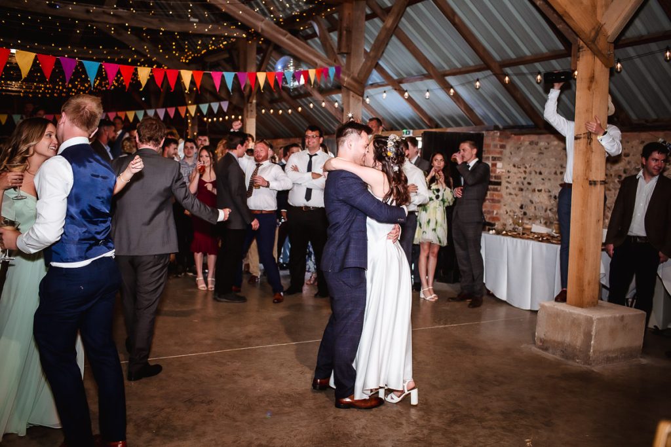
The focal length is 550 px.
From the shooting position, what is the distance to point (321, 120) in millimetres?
14375

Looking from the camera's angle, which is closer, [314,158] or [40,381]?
[40,381]

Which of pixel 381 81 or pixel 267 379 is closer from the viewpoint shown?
pixel 267 379

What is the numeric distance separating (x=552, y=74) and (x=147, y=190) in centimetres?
329

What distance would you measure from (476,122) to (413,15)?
2.19m

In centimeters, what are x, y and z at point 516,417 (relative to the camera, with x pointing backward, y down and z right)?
(-301, 107, 100)

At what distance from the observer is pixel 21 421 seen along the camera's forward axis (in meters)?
2.66

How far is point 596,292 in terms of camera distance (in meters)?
4.16

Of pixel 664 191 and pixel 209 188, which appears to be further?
pixel 209 188

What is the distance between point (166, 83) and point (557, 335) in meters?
14.7

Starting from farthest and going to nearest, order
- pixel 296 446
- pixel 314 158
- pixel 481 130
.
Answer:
1. pixel 481 130
2. pixel 314 158
3. pixel 296 446

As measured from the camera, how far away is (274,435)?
2.72 meters

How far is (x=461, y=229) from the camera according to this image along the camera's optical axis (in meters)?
5.86

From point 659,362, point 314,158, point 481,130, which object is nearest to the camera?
point 659,362

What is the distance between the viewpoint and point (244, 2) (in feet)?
33.3

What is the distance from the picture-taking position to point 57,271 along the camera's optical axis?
2219 millimetres

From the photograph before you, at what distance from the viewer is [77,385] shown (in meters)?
2.27

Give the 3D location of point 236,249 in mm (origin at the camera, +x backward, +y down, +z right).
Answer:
(-5531, 265, -999)

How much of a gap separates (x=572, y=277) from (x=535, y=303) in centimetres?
155

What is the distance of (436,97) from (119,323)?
7358mm

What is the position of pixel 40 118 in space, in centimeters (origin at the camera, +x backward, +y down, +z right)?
(-275, -53, -148)

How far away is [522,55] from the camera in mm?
7703

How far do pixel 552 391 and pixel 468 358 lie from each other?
0.70 meters
